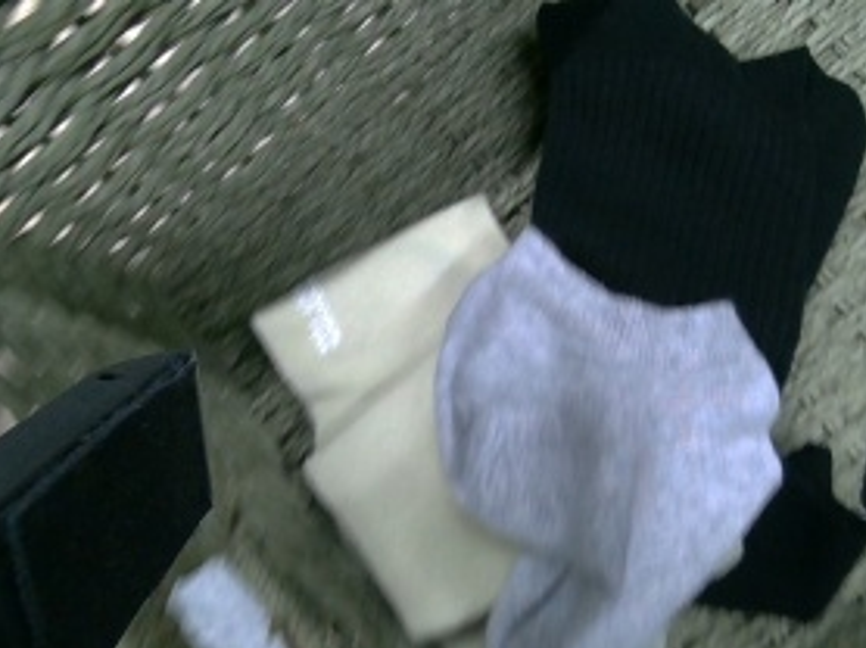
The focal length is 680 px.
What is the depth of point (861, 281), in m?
0.202
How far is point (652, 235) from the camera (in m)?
0.181
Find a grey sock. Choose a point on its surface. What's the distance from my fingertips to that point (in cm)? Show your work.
Where the fingertips would meet: pixel (552, 386), depth ≈ 11.2 cm
Grey sock: pixel (609, 390), depth ≈ 14.8 cm
Ahead = object depth − fingertip depth = 14.8 − 11.2 = 3.6 cm
Right of the fingertips ≈ 1.6 cm
Down from the fingertips ≈ 0.2 cm
Straight-line distance = √(ahead² + right² + down²) = √(3.6² + 1.6² + 0.2²) = 3.9 cm
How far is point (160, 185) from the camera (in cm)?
17.2
